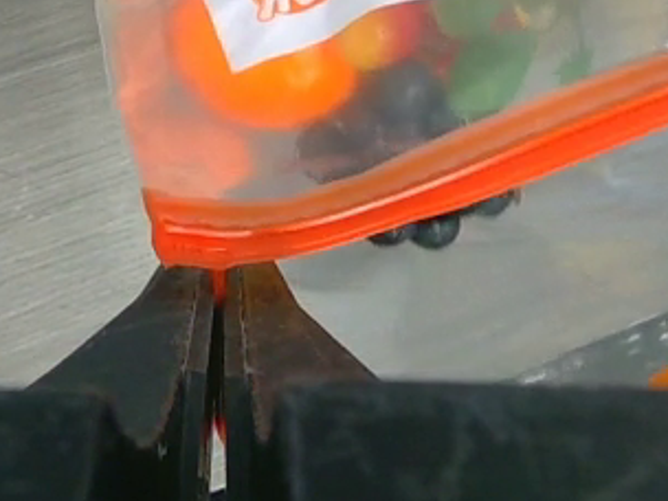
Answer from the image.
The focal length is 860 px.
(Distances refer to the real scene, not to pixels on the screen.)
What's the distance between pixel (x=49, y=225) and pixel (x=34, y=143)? approx 3.8 cm
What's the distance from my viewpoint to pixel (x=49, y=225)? Estimated at 37.9 cm.
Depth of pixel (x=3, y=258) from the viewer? Approximately 37.6 cm.
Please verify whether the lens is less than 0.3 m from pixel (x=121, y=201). no
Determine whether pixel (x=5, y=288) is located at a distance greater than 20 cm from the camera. yes
